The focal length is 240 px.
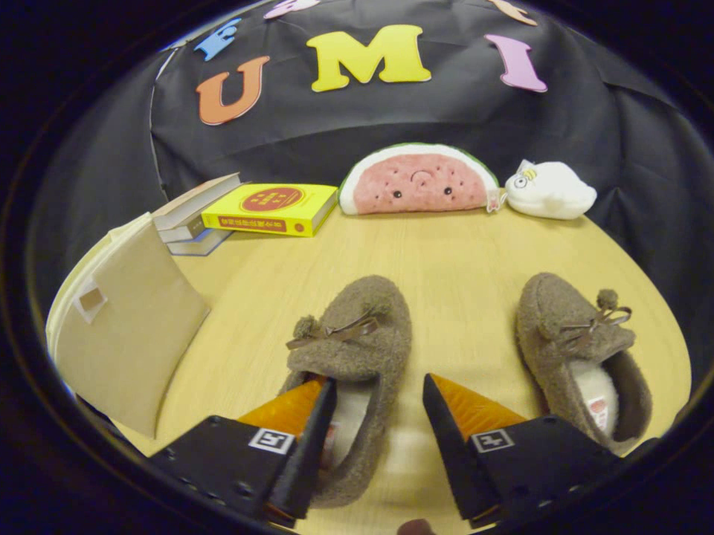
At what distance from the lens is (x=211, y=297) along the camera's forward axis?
0.294 metres

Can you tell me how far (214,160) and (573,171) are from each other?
4.366 feet

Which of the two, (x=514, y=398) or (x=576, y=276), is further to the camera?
(x=576, y=276)

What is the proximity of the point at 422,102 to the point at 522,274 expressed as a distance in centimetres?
62.1

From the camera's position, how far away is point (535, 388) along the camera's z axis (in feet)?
0.434

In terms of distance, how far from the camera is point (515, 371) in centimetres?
15.0

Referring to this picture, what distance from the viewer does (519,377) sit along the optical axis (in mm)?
145

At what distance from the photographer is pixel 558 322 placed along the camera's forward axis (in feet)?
0.431

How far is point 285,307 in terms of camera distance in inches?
10.17

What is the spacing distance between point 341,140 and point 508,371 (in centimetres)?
75.0

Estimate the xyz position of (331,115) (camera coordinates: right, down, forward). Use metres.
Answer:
(-0.098, -0.529, 0.584)

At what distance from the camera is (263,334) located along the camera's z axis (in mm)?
226

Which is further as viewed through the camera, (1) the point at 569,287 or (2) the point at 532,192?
(2) the point at 532,192

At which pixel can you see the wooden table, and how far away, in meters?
(456, 260), 0.302 meters

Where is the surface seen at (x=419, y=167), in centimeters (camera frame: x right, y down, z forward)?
(10.4, -20.1, 37.2)

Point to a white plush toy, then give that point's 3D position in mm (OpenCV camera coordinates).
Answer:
(548, 191), at (356, -172, 323)

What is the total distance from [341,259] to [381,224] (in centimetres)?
14.1

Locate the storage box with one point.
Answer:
[125,327]

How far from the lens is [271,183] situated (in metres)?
0.755

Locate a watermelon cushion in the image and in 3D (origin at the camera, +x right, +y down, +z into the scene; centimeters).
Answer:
(419, 182), at (10.5, -17.2, 38.6)

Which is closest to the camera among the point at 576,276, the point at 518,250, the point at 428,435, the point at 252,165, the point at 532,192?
the point at 428,435
